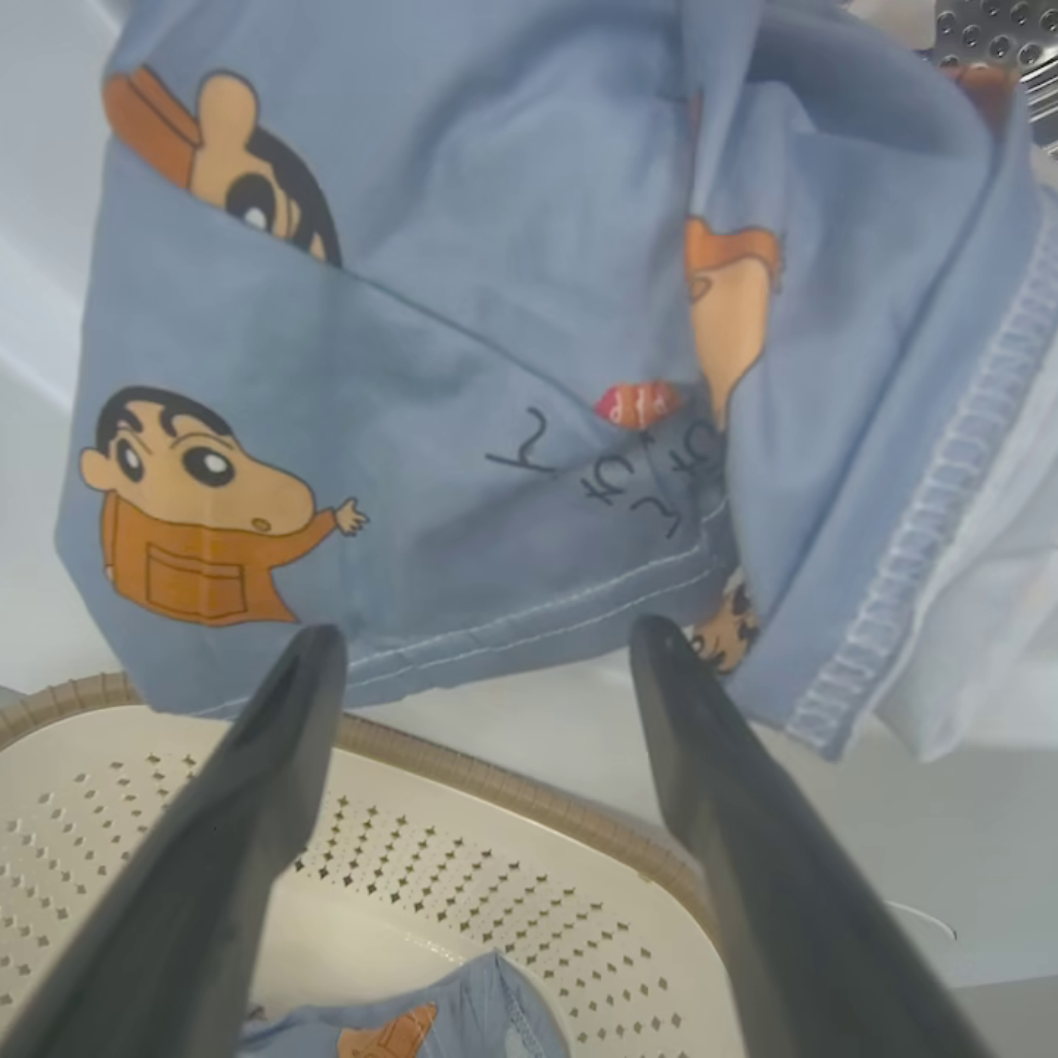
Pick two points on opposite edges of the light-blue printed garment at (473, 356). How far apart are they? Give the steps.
Real size ≈ 13.2 cm
Edge pixels: (84, 331), (1028, 393)
Size in the image = √((1028 - 84)² + (393 - 331)²) = 946 px
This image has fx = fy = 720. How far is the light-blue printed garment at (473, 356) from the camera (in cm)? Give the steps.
Distance = focal length · real size / size in the image = 720 · 13.2 / 946 = 10.0 cm
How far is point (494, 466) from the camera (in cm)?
11.3
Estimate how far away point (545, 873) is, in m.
0.279
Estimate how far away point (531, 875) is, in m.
0.285
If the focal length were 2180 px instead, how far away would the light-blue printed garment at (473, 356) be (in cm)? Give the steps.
Distance = focal length · real size / size in the image = 2180 · 13.2 / 946 = 30.4 cm
